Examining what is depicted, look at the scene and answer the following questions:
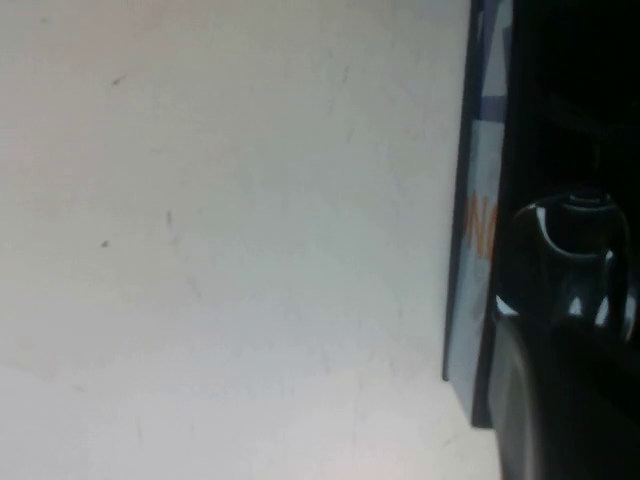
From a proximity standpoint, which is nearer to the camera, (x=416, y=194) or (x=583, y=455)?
(x=583, y=455)

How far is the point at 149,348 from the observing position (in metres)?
0.22

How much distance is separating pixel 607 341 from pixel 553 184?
3.85 inches

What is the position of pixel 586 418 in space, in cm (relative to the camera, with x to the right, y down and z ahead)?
(3.4, 2.1, 7.6)

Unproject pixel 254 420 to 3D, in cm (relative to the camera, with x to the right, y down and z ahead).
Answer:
(-2.2, 6.7, 23.2)

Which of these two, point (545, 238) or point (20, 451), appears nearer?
point (545, 238)

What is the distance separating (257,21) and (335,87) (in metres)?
0.03

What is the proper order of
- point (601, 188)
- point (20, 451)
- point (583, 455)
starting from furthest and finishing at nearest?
1. point (20, 451)
2. point (601, 188)
3. point (583, 455)

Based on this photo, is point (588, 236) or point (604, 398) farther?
point (588, 236)

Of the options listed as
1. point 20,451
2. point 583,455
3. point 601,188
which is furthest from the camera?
point 20,451

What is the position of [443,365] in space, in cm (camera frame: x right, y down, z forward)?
(5.0, 4.5, 22.8)

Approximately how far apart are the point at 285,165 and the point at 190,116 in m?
0.04

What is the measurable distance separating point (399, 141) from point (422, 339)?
74mm

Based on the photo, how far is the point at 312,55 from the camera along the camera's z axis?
202 mm

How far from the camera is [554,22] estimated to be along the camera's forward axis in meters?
0.18

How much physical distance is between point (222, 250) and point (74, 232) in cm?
5.2

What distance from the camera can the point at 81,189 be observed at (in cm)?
21.0

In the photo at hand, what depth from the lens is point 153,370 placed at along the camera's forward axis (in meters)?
0.23

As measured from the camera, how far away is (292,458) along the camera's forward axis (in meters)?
0.24

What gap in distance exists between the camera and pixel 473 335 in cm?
19.8

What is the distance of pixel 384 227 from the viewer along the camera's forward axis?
8.50 inches

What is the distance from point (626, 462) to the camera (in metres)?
0.06

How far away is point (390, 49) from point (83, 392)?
0.17 m
